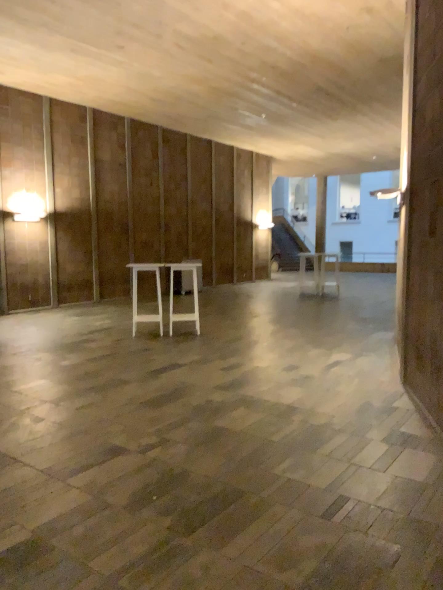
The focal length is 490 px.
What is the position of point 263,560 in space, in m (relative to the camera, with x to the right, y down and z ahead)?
(0.20, 1.31, 2.42)

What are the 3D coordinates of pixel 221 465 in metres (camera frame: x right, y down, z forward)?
(-0.01, 1.19, 3.41)

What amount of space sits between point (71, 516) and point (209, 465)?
0.98m

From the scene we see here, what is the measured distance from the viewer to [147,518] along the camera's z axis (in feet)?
9.11

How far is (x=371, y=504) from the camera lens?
2912 mm

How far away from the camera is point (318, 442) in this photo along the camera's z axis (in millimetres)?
3775

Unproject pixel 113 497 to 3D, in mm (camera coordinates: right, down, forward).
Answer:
(-662, 1239, 2994)

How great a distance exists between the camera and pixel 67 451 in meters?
3.64

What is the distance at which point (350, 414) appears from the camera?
432cm

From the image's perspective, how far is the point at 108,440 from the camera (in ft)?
12.6

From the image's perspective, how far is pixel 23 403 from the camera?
4.70m

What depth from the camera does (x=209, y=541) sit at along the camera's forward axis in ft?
8.43

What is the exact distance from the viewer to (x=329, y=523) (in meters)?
2.73

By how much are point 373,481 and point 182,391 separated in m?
2.28
